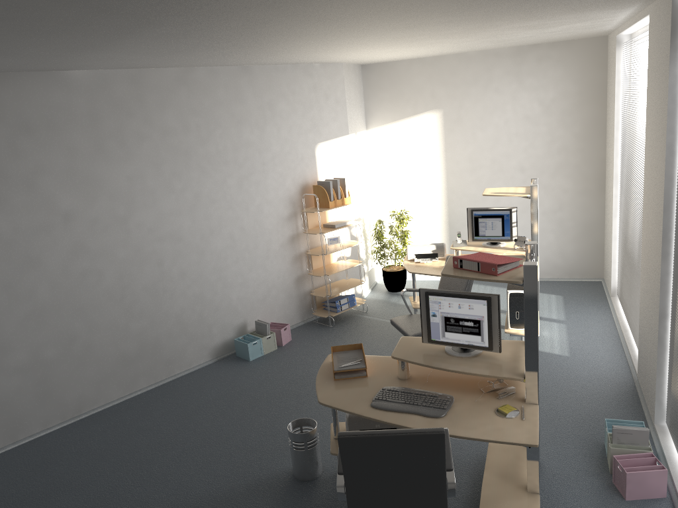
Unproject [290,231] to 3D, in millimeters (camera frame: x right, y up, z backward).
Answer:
(-555, 264, -6788)

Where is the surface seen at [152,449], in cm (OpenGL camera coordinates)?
(-148, -155, -466)

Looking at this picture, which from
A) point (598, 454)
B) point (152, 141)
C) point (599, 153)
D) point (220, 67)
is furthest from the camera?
point (599, 153)

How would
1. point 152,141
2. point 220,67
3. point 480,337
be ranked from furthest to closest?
point 220,67 → point 152,141 → point 480,337

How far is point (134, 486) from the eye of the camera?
166 inches

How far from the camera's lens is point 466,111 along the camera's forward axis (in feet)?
24.7

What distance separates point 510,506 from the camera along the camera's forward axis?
3.43 metres

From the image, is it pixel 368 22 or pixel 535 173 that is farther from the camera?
pixel 535 173

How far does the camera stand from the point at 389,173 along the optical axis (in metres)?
8.07

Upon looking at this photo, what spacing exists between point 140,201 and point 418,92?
157 inches

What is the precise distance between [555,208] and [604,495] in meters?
4.53

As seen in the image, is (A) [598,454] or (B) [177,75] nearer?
(A) [598,454]

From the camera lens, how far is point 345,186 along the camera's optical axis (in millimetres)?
6833

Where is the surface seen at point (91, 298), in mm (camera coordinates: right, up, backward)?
(-2212, -399, -5237)

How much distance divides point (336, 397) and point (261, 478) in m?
0.99

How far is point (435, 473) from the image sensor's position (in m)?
2.75

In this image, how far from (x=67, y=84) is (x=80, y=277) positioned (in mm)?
1636

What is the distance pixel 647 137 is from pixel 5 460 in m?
5.60

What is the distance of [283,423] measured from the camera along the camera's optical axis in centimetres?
486

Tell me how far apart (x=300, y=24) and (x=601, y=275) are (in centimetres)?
564

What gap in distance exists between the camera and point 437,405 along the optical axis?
3.42 meters

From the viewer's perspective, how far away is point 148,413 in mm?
5249

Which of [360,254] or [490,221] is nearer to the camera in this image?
[490,221]
